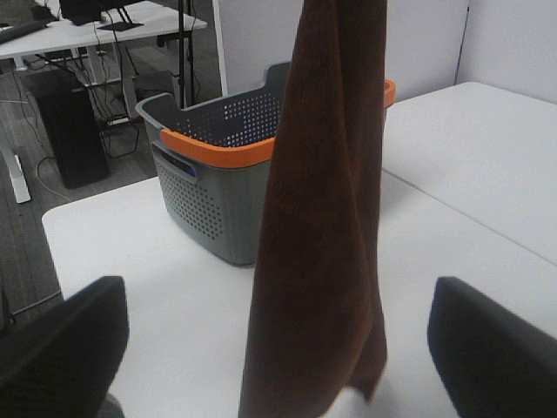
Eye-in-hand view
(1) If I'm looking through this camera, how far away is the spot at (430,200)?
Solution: 58.5 centimeters
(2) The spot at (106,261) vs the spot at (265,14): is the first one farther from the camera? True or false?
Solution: false
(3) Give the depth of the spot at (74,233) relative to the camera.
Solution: 56.2 centimeters
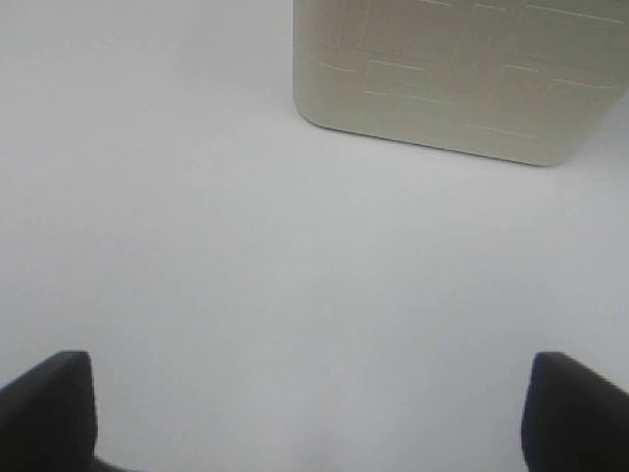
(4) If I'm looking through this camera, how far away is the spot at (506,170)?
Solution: 46.2 centimeters
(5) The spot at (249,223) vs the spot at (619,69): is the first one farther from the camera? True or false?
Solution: true
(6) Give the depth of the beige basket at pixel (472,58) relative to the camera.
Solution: 36.1 centimeters
